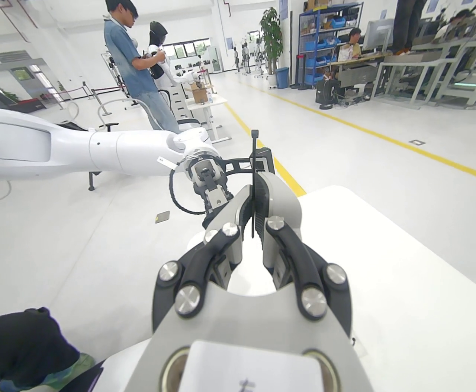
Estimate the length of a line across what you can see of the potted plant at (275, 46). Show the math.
True size ≈ 50.5 cm
Edges: (264, 48), (283, 45)
Apparent size = sqrt((283 - 264)^2 + (48 - 45)^2) = 19 px
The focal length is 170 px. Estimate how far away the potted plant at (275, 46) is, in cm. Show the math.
Distance from the camera = focal length * true size / apparent size = 170 * 50.5 / 19 = 451.8 cm
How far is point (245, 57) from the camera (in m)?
5.919
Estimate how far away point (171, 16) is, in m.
5.197
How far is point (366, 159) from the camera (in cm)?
185.9
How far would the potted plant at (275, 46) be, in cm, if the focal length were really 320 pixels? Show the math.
Distance from the camera = focal length * true size / apparent size = 320 * 50.5 / 19 = 850.5 cm
